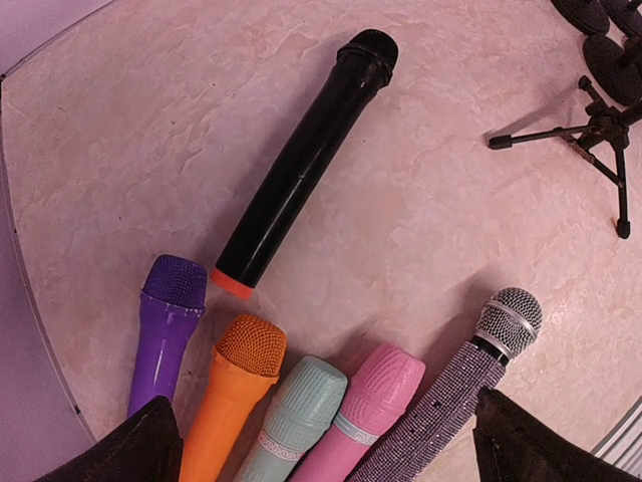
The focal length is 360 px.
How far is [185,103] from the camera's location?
287 mm

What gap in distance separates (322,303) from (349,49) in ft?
0.660

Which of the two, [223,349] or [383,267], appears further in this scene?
[383,267]

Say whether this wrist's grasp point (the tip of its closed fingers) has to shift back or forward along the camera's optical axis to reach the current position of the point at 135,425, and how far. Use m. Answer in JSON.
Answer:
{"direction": "back", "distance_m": 0.021}

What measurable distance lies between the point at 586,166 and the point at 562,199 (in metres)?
0.061

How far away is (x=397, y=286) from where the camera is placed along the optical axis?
0.888 ft

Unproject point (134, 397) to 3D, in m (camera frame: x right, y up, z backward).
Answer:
(-0.135, -0.112, -0.214)

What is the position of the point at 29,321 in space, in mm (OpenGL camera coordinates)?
(-277, -76, -250)

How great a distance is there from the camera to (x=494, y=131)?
29.7cm

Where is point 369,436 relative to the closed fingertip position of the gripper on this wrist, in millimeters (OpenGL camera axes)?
(31, -83, -123)

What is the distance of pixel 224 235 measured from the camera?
0.888ft

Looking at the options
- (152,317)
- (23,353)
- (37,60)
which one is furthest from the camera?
(37,60)

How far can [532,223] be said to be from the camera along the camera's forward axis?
28.5 cm

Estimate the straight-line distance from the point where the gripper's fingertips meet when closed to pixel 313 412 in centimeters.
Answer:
13.4

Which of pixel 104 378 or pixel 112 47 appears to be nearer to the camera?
pixel 104 378

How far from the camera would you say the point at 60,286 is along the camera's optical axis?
0.257 metres

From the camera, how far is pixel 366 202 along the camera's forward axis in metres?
0.280

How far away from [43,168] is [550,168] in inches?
19.77

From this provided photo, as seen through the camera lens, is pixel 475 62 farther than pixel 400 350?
Yes

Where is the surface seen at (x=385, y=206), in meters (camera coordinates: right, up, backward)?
(0.051, 0.028, -0.280)

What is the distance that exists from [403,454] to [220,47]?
383 millimetres

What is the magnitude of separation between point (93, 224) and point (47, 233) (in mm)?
57

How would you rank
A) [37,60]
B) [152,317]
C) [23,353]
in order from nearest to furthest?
[152,317] < [23,353] < [37,60]

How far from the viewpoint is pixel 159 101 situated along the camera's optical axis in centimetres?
28.6

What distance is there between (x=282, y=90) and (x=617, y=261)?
38.0cm

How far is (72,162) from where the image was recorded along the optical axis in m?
0.274

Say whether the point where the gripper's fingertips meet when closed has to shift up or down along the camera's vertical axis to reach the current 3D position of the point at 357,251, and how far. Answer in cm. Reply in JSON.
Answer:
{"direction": "up", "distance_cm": 4.3}
